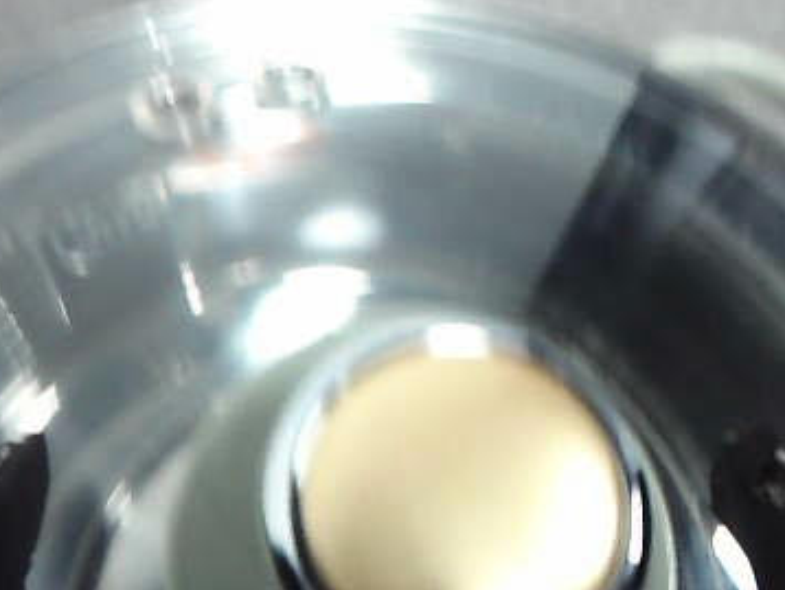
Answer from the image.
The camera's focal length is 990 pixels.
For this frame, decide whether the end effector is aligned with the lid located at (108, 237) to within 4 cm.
no
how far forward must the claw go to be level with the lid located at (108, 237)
10.2 cm
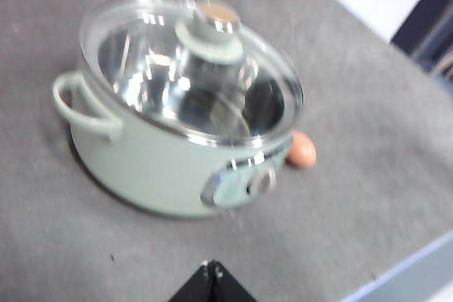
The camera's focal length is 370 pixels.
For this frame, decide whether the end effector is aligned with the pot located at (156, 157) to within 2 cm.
no
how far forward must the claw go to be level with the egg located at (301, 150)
42.5 cm
